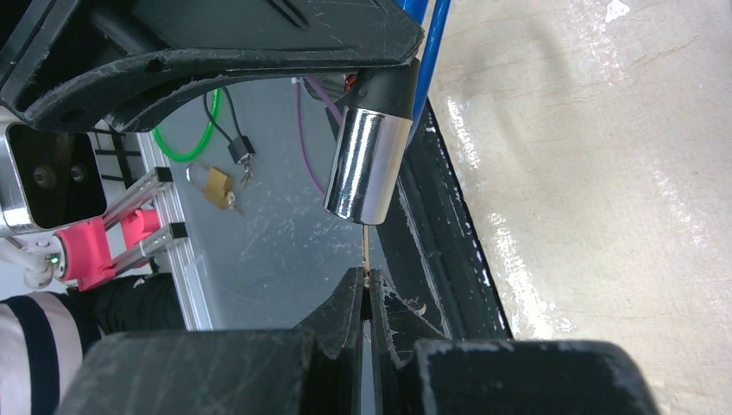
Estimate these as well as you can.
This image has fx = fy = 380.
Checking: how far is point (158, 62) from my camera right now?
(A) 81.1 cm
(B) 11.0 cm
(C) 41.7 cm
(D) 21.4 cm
B
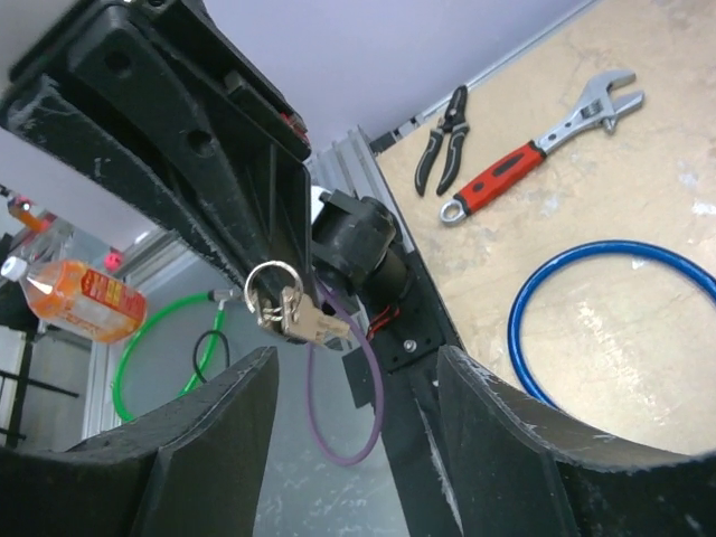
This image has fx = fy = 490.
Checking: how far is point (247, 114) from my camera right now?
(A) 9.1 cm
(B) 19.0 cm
B
